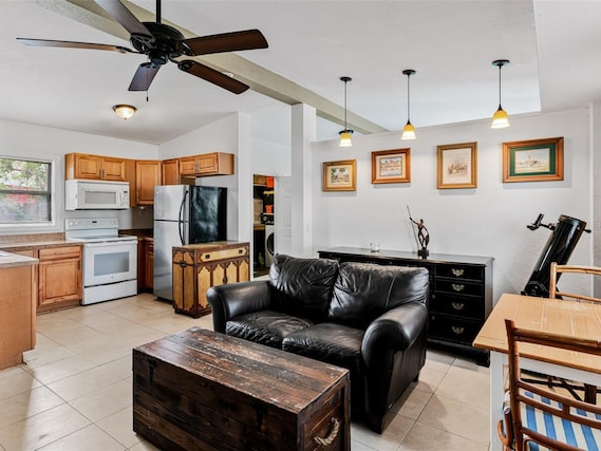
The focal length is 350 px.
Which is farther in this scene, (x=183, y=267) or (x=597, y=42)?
(x=183, y=267)

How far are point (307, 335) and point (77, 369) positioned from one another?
2.07 metres

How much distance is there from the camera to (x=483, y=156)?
363 cm

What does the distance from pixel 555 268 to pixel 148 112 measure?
190 inches

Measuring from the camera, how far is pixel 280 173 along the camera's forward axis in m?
6.86

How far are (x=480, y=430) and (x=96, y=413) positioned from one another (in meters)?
2.47

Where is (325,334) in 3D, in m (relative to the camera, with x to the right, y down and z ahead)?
(0.18, 0.77, 2.48)

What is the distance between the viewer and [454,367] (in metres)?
3.08

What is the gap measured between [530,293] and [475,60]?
85.5 inches

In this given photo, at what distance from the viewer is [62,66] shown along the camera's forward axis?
3.34 meters

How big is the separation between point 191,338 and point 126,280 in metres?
3.64

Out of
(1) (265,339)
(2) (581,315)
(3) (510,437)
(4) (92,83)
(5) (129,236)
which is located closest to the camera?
(3) (510,437)

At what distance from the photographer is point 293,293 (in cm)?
315

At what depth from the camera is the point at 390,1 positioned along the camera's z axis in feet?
8.14

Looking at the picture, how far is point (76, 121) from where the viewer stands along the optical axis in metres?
4.85

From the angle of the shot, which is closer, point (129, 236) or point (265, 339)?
point (265, 339)

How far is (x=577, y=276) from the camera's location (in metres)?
3.22

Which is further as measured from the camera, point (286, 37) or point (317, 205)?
point (317, 205)

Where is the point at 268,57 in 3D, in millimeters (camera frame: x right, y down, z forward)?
(-319, -1675, 3504)

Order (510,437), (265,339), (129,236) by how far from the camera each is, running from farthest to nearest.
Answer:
(129,236)
(265,339)
(510,437)

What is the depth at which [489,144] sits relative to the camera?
3.59 m

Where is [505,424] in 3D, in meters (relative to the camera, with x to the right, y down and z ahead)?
(0.83, 0.81, 1.45)

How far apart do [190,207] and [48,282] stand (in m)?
2.05
